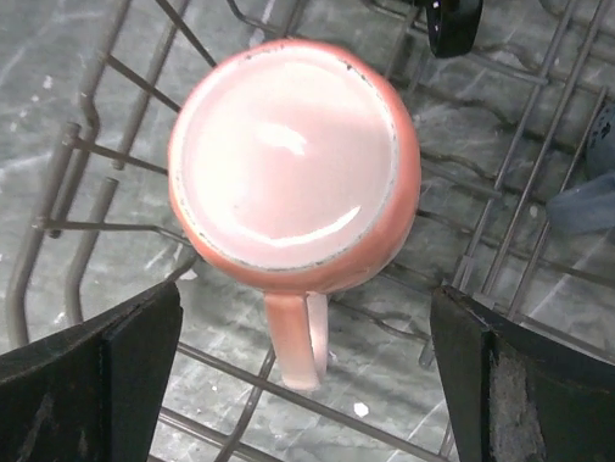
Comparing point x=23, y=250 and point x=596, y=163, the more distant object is point x=23, y=250.
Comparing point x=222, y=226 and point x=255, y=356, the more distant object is point x=255, y=356.
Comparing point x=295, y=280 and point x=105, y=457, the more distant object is point x=295, y=280.
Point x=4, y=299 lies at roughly 26.1 cm from the camera.
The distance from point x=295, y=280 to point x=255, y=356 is 11.1 cm.
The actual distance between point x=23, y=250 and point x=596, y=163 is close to 29.0 cm.
